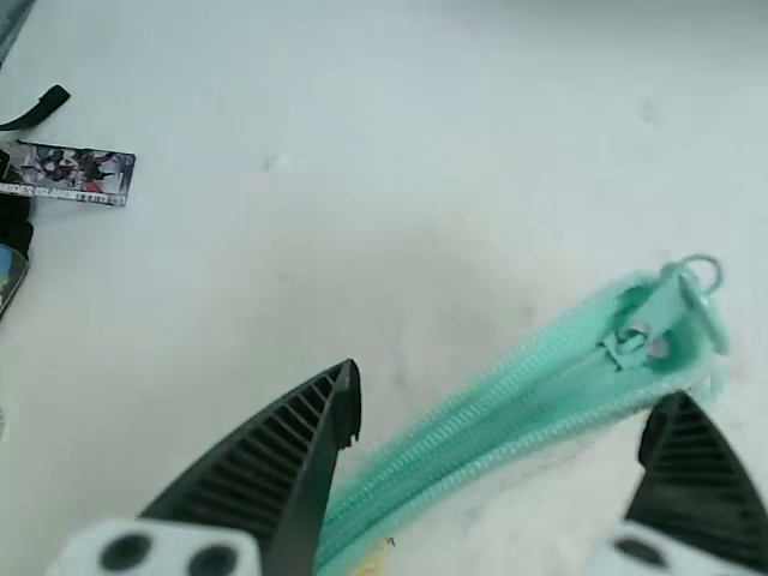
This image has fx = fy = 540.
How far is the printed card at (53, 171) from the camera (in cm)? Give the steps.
Real span: about 10.2 cm
Endpoints: (9, 166), (131, 180)
Span in pixels = sqrt((131 - 9)^2 + (180 - 166)^2) = 123 px
Distance = focal length * real span / span in pixels = 540 * 10.2 / 123 = 44.8 cm
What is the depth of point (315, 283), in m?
0.386
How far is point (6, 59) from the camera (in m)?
0.576
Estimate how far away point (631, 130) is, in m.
0.356
